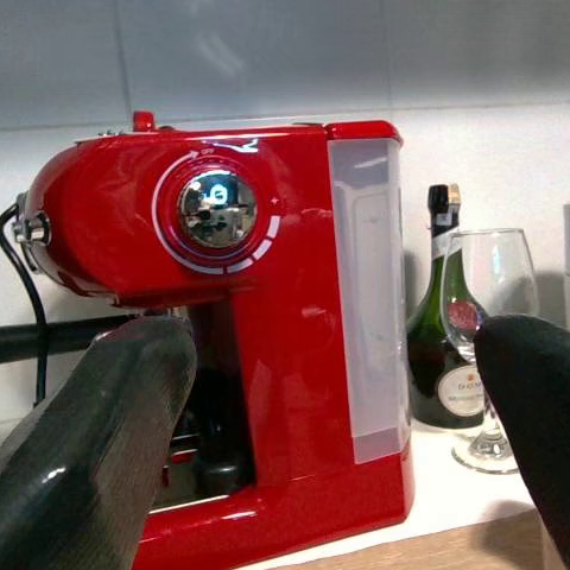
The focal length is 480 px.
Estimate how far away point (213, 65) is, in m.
0.482
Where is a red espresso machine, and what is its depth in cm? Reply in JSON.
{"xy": [265, 230], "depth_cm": 28.0}
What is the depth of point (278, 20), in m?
0.492
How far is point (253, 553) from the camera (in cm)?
30.0
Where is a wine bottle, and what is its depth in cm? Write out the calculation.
Location: (444, 385)
Endpoints: (436, 185), (447, 427)
Size in pixels = sqrt((447 - 436)^2 + (427 - 185)^2) = 242 px
Actual size: about 23.3 cm
Distance from the camera = focal length * actual size / size in pixels = 480 * 23.3 / 242 = 46.2 cm
